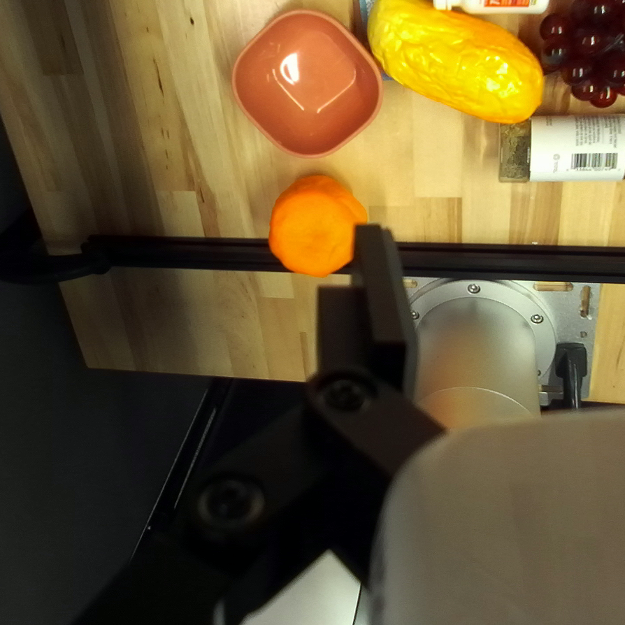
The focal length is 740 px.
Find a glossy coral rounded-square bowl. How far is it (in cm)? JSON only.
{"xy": [310, 80], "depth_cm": 51.8}
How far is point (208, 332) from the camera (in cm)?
68.6
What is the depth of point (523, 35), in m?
0.478
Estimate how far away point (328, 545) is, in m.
0.105
